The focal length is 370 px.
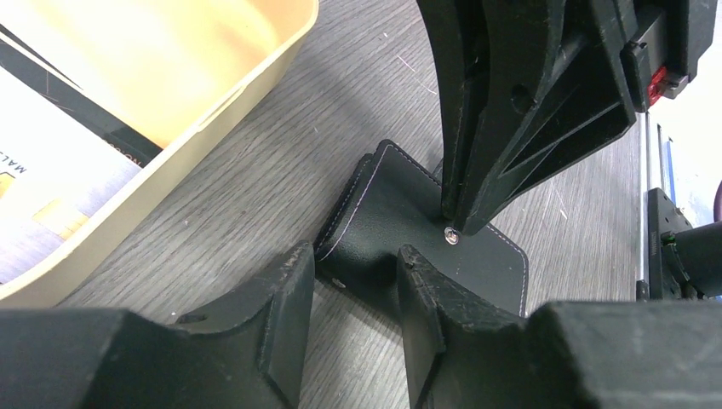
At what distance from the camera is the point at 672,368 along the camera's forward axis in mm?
30

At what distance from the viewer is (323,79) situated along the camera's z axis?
0.668ft

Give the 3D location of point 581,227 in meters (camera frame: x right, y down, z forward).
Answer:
(0.179, 0.016, 0.296)

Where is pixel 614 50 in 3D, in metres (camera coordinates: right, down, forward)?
(0.069, -0.042, 0.099)

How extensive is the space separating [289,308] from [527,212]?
0.714 feet

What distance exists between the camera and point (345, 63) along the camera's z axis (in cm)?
22.0

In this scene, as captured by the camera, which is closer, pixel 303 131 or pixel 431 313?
pixel 431 313

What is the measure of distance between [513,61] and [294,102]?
0.12 metres

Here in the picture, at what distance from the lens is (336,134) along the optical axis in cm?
19.2

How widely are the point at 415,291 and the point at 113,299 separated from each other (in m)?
0.09

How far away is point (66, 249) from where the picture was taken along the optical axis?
0.08 m

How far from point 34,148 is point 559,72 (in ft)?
0.50

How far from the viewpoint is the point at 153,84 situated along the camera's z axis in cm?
14.3

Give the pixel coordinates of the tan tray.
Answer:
(212,94)

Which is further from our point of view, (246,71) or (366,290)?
(246,71)

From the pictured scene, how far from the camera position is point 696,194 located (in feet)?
1.65

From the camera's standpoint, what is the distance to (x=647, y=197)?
1.339ft

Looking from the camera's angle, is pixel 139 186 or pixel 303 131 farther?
pixel 303 131
